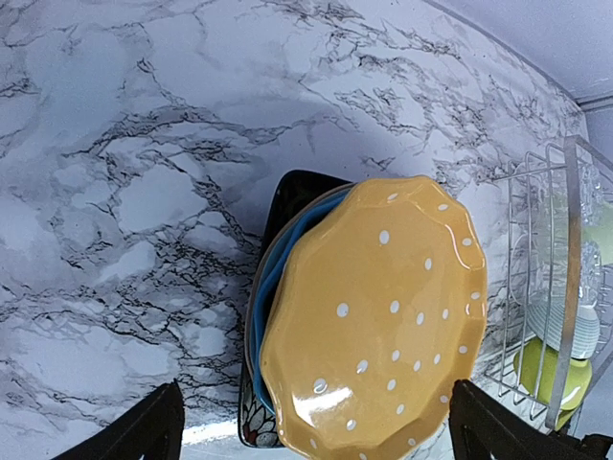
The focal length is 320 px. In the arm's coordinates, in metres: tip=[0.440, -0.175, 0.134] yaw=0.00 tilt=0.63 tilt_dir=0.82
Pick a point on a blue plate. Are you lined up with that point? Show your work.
Blue plate: pixel (261, 311)
Spot straight below the gripper: (268, 360)
Gap right in the picture ≈ 0.005 m, ignoring height (the point only appears left of the landing spot because of the viewpoint)
Gap up in the picture ≈ 0.018 m
Picture right, in the arm's axes = (cos(yaw), sin(yaw)) = (cos(0.00), sin(0.00)) = (1.000, 0.000)
Picture up, in the arm's axes = (-sin(yaw), cos(yaw)) = (0.000, 1.000)
Move = gap right × picture right + gap up × picture up = 0.005 × (1.000, 0.000) + 0.018 × (0.000, 1.000) = (0.005, 0.018) m
New position = tip + move = (0.440, -0.175) + (0.005, 0.018) = (0.445, -0.157) m
Distance to move = √(0.005² + 0.018²) = 0.019 m
Lined up (within 0.02 m)? 0.019 < 0.02, so yes
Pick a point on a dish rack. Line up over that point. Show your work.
Dish rack: pixel (527, 172)
Spot straight below the gripper: (268, 360)
Gap right in the picture ≈ 0.391 m
Gap up in the picture ≈ 0.146 m
Picture right, in the arm's axes = (cos(yaw), sin(yaw)) = (cos(0.00), sin(0.00)) = (1.000, 0.000)
Picture up, in the arm's axes = (-sin(yaw), cos(yaw)) = (0.000, 1.000)
Move = gap right × picture right + gap up × picture up = 0.391 × (1.000, 0.000) + 0.146 × (0.000, 1.000) = (0.391, 0.146) m
New position = tip + move = (0.440, -0.175) + (0.391, 0.146) = (0.831, -0.029) m
Distance to move = √(0.391² + 0.146²) = 0.417 m
Lined up to begin with (within 0.02 m)? 0.417 ≥ 0.02, so no
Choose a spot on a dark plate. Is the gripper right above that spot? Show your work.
Dark plate: pixel (299, 187)
Spot straight below the gripper: (268, 360)
Gap right in the picture ≈ 0.040 m
Gap up in the picture ≈ 0.088 m
Picture right, in the arm's axes = (cos(yaw), sin(yaw)) = (cos(0.00), sin(0.00)) = (1.000, 0.000)
Picture up, in the arm's axes = (-sin(yaw), cos(yaw)) = (0.000, 1.000)
Move = gap right × picture right + gap up × picture up = 0.040 × (1.000, 0.000) + 0.088 × (0.000, 1.000) = (0.040, 0.088) m
New position = tip + move = (0.440, -0.175) + (0.040, 0.088) = (0.480, -0.087) m
Distance to move = √(0.040² + 0.088²) = 0.097 m
Lined up (within 0.02 m)? 0.097 ≥ 0.02, so no
